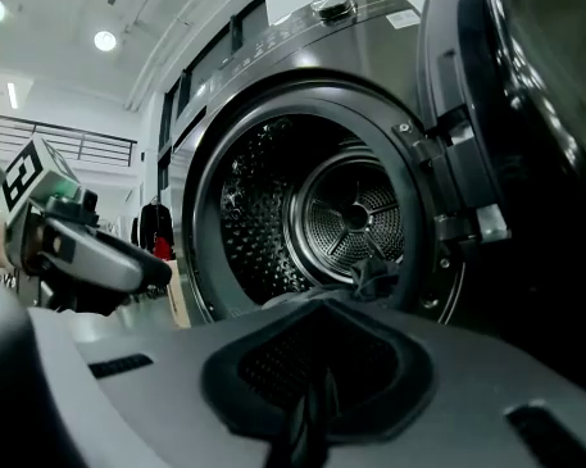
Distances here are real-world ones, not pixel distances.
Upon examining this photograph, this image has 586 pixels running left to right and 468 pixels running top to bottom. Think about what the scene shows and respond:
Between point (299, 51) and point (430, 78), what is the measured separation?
20.1 centimetres

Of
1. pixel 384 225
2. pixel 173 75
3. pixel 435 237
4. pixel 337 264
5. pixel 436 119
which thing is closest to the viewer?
pixel 436 119

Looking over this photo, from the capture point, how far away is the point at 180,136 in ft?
1.35

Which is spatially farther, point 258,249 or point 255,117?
point 258,249

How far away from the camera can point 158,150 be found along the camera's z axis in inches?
141.38

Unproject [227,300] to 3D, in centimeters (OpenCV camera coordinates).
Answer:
(-13.2, 13.4, 38.5)

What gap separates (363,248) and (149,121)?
507.5cm

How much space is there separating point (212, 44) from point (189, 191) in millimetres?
4422

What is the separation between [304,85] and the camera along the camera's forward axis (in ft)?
0.71

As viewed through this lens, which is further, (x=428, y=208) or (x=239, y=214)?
(x=239, y=214)

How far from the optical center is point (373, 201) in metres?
0.62

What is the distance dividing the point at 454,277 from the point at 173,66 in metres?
5.26

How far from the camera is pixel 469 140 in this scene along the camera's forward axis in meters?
0.08

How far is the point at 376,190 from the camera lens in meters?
0.61

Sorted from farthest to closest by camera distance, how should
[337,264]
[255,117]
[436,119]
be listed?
[337,264]
[255,117]
[436,119]

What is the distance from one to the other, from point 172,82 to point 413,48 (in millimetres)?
5423

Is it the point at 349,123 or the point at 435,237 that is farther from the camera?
the point at 349,123

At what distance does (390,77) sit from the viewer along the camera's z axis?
0.484ft

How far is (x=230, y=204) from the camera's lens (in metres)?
0.59

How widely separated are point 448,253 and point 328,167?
0.61 meters

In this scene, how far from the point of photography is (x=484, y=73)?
0.06 metres

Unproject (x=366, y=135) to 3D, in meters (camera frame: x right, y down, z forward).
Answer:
(0.079, -0.108, 0.184)

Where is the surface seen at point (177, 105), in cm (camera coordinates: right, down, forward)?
(-246.4, -248.9, 320.2)
